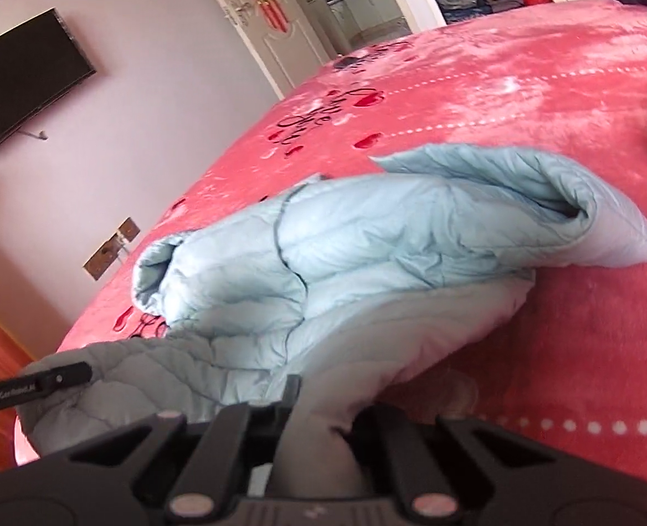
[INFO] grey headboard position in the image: no grey headboard in this image
[INFO] pixel of the black TV: (13, 77)
